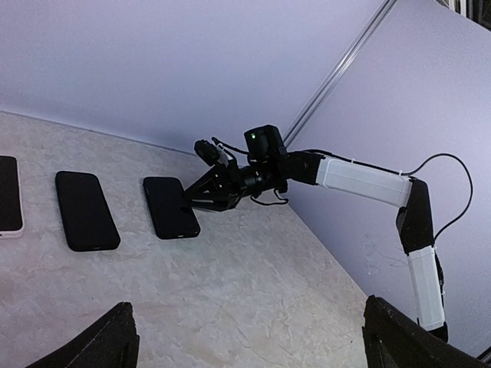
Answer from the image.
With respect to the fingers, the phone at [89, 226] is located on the left.
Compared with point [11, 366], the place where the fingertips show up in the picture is higher.
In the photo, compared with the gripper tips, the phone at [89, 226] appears higher.
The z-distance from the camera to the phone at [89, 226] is 32.0 cm.
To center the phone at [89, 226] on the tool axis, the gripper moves 21.1 cm to the left and 10.5 cm down.
